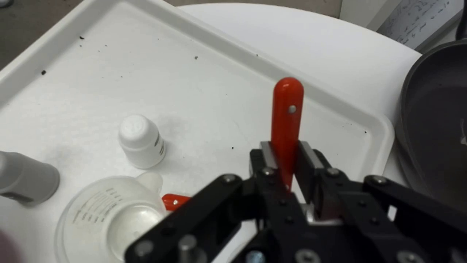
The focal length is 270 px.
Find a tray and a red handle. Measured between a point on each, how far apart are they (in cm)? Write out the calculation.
Tray: pixel (130, 58), depth ≈ 36.7 cm
Red handle: pixel (287, 97), depth ≈ 15.2 cm
Gap in the image plane ≈ 18.9 cm
Depth gap = 36.7 - 15.2 = 21.5 cm
Straight-line distance = sqrt(gap in the image plane^2 + depth gap^2) = sqrt(18.9^2 + 21.5^2) = 28.6 cm
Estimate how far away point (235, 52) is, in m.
0.374
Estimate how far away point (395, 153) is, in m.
0.352
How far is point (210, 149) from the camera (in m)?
0.327
